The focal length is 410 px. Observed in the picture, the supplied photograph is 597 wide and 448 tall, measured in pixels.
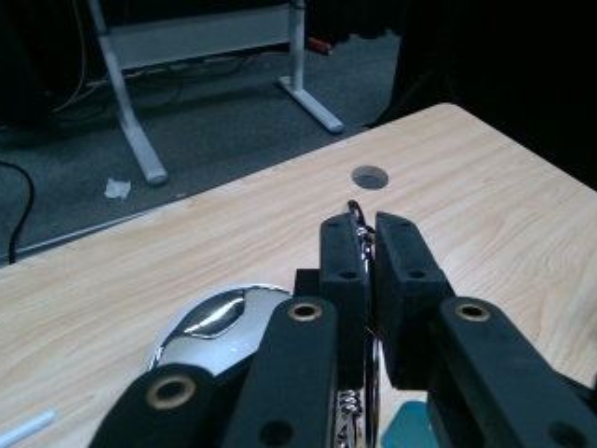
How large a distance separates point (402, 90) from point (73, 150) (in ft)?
4.172

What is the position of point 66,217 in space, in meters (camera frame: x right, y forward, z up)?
(-0.735, 1.333, 0.021)

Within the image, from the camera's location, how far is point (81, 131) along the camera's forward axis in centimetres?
163.7

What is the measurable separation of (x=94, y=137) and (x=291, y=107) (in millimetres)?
817

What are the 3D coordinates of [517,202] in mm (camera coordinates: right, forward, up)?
(284, 506, 28)

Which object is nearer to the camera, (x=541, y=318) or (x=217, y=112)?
(x=541, y=318)

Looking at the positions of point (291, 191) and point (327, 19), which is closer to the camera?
point (291, 191)

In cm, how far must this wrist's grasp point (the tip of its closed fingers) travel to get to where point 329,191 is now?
40.0

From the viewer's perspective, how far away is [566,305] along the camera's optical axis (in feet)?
1.315

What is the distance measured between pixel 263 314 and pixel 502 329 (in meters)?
0.215

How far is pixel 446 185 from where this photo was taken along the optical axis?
52.4 centimetres

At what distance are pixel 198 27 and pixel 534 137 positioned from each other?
1.223 metres

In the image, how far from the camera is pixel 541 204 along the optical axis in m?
0.505

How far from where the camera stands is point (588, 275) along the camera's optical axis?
1.403ft

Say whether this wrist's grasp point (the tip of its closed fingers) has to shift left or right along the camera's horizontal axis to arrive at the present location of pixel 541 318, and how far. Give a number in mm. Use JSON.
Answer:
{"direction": "right", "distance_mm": 228}

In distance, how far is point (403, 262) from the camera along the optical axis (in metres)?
0.084

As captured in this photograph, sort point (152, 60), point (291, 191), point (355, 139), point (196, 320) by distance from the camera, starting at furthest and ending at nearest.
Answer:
point (152, 60)
point (355, 139)
point (291, 191)
point (196, 320)

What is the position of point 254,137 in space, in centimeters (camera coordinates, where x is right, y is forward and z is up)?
(-17.6, 167.3, 35.5)

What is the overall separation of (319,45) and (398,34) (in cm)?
61.2

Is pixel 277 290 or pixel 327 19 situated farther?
pixel 327 19

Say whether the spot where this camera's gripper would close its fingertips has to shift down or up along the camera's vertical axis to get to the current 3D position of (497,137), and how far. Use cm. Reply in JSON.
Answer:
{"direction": "up", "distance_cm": 14.1}

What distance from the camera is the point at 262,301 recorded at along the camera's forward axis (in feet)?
0.903

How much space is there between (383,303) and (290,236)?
0.368 meters

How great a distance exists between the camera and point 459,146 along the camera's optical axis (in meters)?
0.583

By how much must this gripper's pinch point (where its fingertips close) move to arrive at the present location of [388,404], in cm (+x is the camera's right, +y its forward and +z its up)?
(5.9, 22.0, -14.3)

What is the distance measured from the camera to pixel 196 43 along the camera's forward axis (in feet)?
5.117

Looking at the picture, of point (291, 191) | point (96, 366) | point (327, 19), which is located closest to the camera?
point (96, 366)
